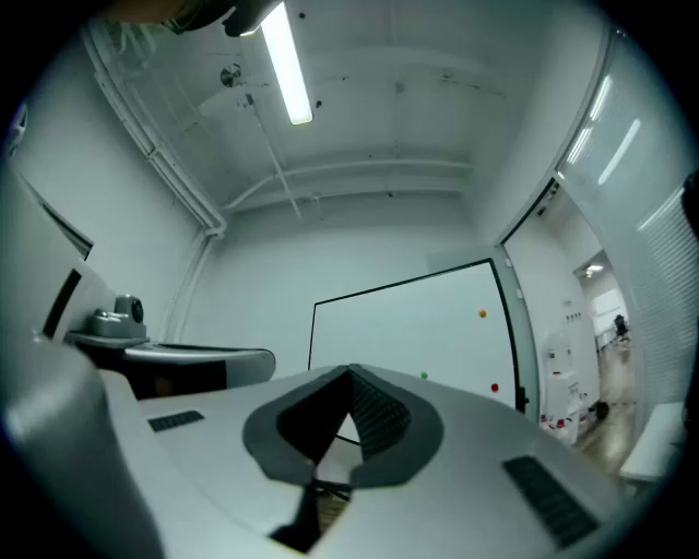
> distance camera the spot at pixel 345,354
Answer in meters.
Approx. 0.97 m
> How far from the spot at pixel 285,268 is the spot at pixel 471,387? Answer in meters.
Approx. 2.02 m
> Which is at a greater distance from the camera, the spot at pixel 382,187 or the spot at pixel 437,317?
The spot at pixel 382,187
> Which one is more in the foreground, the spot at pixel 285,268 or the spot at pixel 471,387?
The spot at pixel 471,387
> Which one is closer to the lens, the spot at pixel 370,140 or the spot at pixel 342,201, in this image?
The spot at pixel 370,140
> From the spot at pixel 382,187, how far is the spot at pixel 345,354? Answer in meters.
Approx. 2.08 m
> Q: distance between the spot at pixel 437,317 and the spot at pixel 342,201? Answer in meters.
Approx. 2.24 m
